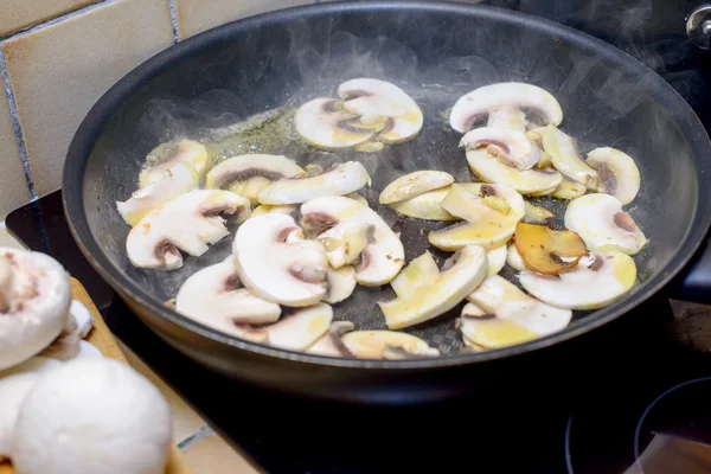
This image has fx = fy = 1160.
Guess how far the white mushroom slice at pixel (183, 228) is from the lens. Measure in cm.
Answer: 48.9 cm
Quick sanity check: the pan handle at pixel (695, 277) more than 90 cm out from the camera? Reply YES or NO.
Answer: NO
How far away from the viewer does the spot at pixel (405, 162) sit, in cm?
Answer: 55.1 cm
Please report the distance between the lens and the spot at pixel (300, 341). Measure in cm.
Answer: 44.0 cm
